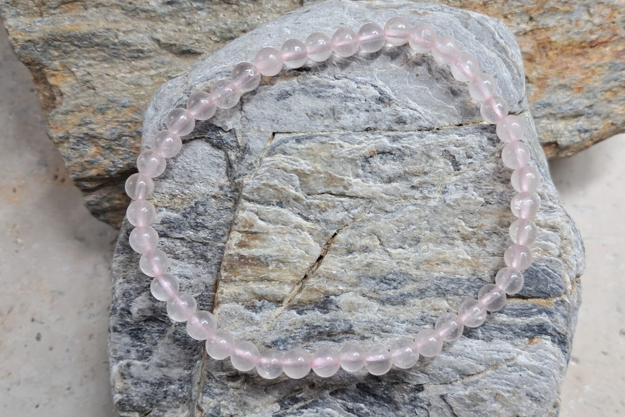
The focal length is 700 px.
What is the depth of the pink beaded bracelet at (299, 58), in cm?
10.7
